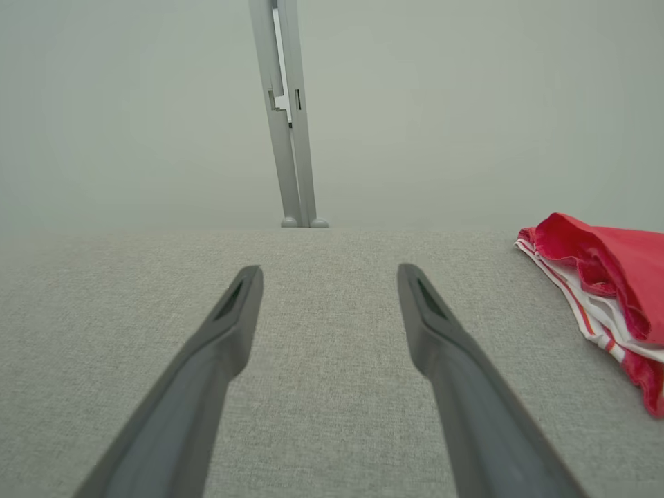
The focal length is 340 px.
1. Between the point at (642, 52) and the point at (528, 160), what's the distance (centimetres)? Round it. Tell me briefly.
Measured in 3D, the distance from the point at (642, 52) to the point at (528, 160) is 22 centimeters.
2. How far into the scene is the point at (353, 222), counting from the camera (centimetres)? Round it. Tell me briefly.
The camera sees the point at (353, 222) at a depth of 75 centimeters.
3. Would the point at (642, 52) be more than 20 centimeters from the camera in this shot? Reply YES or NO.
YES
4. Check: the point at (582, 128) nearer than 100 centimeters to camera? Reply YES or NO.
YES
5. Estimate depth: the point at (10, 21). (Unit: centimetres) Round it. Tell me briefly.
The range from the camera to the point at (10, 21) is 62 centimeters.
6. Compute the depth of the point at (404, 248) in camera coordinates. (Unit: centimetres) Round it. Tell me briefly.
Relative to the camera, the point at (404, 248) sits at a depth of 37 centimeters.
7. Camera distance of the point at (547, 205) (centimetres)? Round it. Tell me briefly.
The point at (547, 205) appears at a camera distance of 67 centimeters.
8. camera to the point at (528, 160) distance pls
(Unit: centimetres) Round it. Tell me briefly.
From where the picture was taken, the point at (528, 160) is about 64 centimeters away.
